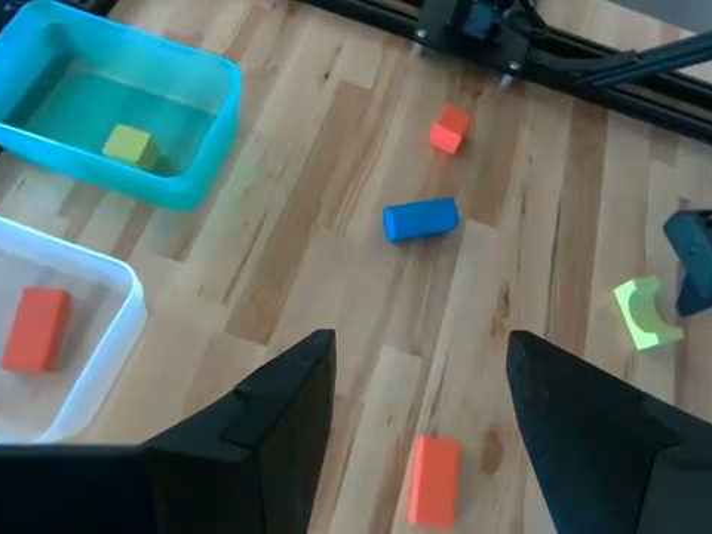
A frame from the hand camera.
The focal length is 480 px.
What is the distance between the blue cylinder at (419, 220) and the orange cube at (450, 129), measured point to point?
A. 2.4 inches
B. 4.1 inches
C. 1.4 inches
B
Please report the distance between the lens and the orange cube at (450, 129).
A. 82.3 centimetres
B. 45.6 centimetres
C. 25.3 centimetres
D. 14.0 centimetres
B
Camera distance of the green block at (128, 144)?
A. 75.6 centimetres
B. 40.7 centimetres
B
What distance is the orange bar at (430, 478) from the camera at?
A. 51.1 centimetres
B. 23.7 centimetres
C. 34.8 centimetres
C
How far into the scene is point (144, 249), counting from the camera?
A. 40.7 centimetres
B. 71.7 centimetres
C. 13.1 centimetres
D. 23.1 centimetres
A
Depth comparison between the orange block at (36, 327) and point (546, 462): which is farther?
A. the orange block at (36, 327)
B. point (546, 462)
A
